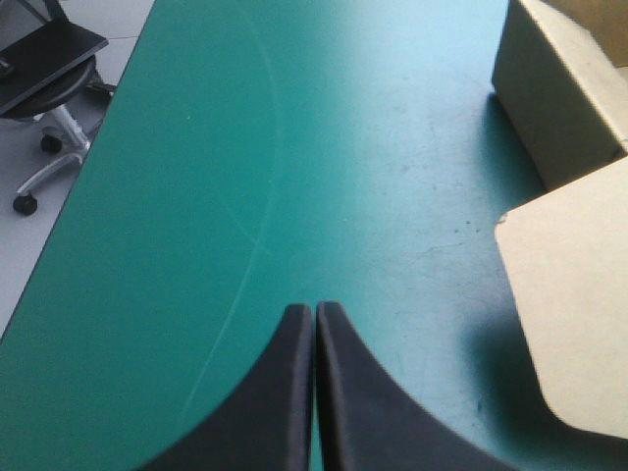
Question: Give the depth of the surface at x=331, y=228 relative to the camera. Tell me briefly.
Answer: Somewhere near 0.399 meters.

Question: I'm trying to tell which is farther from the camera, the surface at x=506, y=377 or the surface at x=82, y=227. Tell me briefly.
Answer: Farther: the surface at x=82, y=227

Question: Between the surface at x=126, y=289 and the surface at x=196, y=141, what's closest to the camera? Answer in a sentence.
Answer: The surface at x=126, y=289 is in front.

